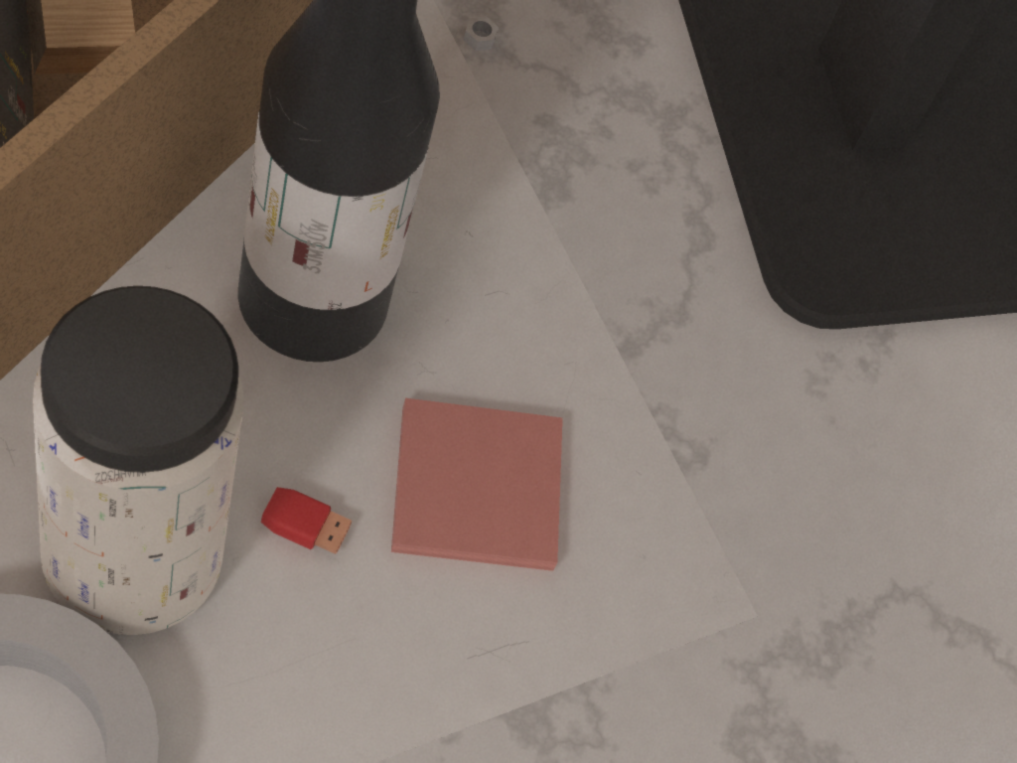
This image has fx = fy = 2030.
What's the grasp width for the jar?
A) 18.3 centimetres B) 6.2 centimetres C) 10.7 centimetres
B)
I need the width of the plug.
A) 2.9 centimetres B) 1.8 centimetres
B)
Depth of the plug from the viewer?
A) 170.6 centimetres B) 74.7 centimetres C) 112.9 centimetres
B)
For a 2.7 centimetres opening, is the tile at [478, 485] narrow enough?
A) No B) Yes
A)
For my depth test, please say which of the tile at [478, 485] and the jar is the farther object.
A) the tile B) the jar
A)
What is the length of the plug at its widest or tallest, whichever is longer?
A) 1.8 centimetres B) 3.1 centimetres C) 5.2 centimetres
B)
